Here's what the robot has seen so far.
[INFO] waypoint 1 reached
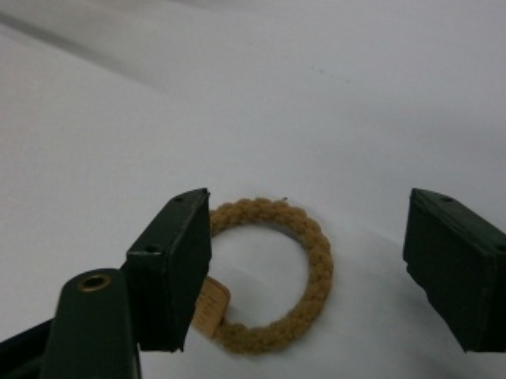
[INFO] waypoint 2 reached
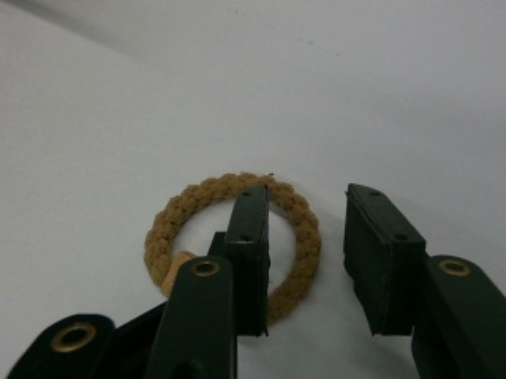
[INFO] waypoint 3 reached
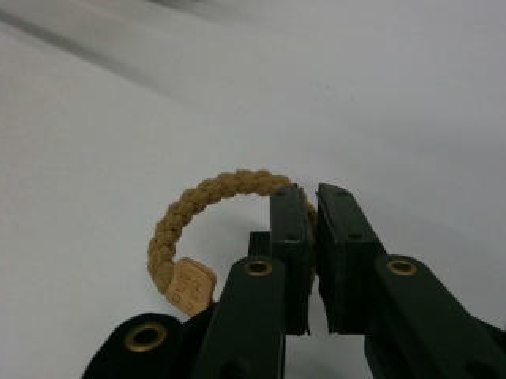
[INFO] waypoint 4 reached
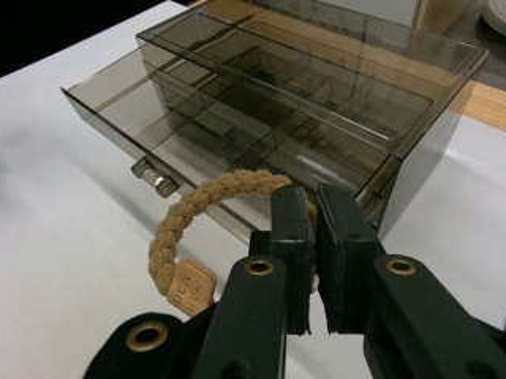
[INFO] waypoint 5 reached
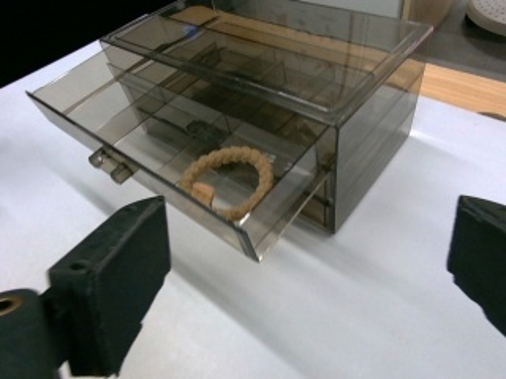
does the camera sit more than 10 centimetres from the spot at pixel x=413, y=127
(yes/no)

Yes

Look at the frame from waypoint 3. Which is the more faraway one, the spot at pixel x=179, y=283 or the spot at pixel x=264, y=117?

The spot at pixel x=264, y=117

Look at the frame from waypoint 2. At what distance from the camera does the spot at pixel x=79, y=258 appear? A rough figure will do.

13 centimetres

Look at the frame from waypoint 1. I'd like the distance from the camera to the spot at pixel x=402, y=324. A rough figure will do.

11 centimetres

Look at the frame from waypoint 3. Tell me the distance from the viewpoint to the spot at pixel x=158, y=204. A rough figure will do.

16 centimetres

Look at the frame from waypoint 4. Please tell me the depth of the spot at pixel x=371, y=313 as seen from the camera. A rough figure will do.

7 centimetres

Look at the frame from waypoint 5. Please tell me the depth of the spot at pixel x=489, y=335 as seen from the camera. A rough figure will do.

19 centimetres

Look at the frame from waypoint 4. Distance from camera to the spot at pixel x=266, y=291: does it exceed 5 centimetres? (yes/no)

Yes

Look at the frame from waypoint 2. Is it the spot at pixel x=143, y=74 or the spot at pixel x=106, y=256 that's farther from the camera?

The spot at pixel x=143, y=74

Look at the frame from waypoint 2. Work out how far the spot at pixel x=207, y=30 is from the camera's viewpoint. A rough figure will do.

18 centimetres

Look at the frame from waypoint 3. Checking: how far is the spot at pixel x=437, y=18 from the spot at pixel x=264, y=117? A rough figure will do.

13 centimetres

